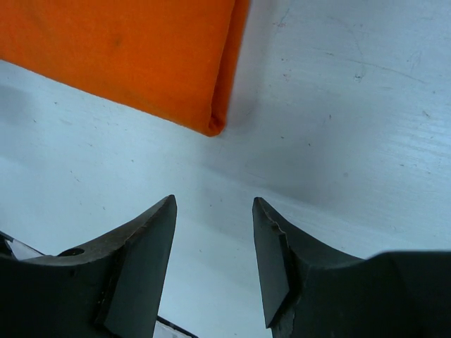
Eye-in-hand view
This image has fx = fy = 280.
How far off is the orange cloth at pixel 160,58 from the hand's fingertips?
Roughly 7.8 cm.
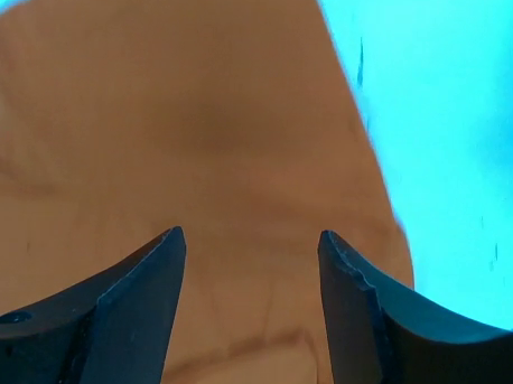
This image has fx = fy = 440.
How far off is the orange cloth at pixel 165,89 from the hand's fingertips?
Roughly 9.9 cm.
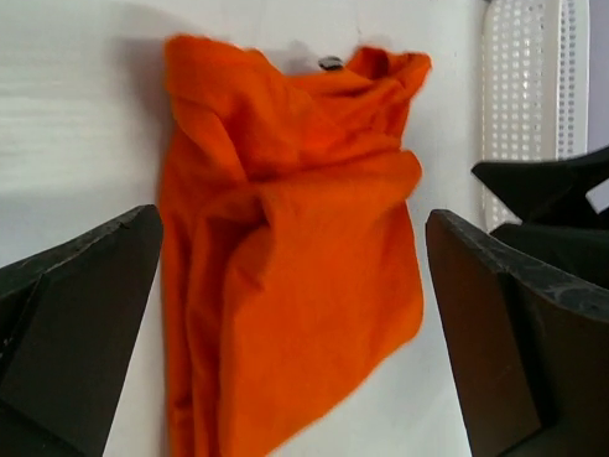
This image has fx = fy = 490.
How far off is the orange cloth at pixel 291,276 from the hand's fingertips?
Roughly 9.6 cm.
